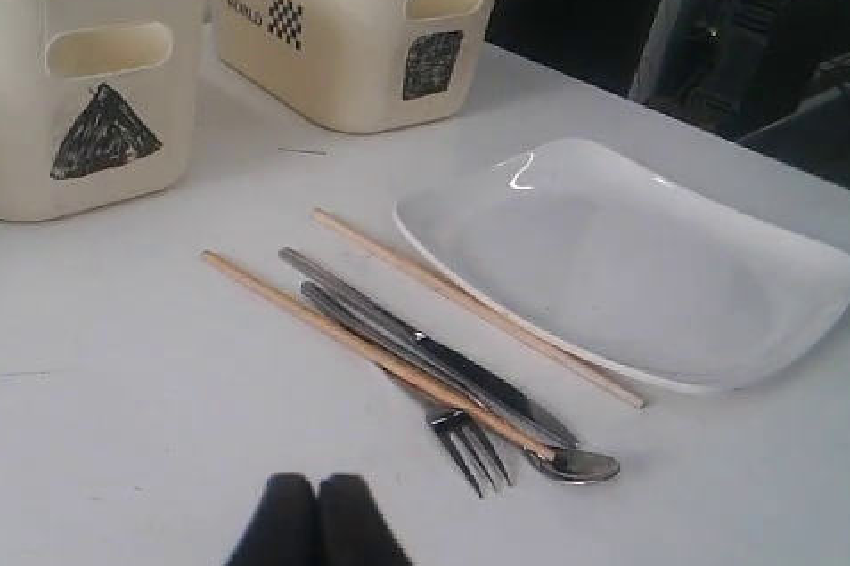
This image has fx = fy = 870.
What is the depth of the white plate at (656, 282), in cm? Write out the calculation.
Real size: about 23.4 cm
Edge pixels: (444, 187), (810, 347)
Size in the image = sqrt((810 - 444)^2 + (347 - 187)^2) = 399 px
Distance = focal length * real size / size in the image = 870 * 23.4 / 399 = 51.0 cm
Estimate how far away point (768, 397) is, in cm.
46.8
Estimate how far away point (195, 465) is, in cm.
37.9
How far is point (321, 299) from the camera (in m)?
0.49
